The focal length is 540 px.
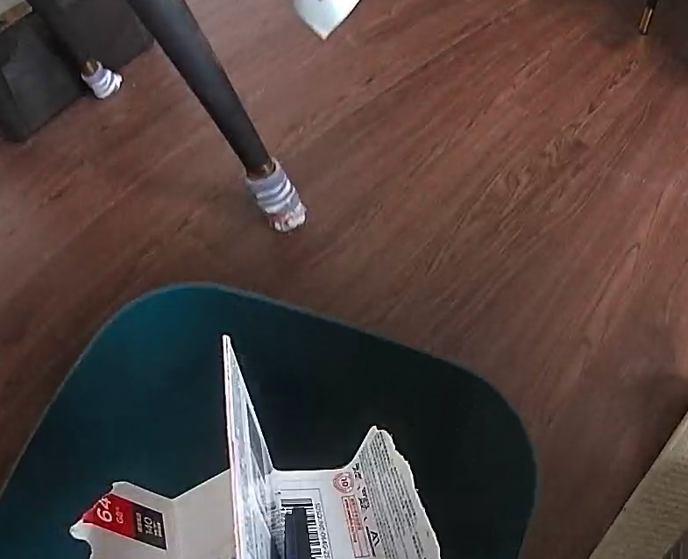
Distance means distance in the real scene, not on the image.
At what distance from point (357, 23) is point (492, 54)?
0.865ft

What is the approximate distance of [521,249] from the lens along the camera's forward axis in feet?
2.022

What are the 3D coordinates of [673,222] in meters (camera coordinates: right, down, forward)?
(0.449, -0.099, 0.635)

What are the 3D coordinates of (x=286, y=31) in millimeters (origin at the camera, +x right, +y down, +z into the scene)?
(-96, -486, 966)

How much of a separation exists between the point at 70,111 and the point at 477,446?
0.967m

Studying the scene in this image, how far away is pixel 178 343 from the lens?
28.4 centimetres

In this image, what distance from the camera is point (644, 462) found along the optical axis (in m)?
0.460

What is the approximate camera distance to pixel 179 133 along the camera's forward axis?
0.801m

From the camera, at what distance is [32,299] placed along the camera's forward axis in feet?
2.091

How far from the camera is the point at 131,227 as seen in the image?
689 millimetres

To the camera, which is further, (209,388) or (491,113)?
(491,113)

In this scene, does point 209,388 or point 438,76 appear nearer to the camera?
point 209,388

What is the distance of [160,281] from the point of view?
0.628 metres

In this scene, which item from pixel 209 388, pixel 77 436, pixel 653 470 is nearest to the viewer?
pixel 77 436

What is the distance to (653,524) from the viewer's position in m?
0.405

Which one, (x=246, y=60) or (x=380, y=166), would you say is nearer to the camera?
(x=380, y=166)

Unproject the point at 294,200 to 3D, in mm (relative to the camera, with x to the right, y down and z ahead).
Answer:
(-57, -95, 638)

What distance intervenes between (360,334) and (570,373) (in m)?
0.368

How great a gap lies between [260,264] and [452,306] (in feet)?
0.740

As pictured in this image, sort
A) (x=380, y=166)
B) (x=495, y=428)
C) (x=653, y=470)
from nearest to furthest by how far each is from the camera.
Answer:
(x=495, y=428) < (x=653, y=470) < (x=380, y=166)

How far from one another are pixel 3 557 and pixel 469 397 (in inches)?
9.38

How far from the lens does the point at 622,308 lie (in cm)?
56.2

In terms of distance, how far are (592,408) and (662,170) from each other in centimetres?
42.0
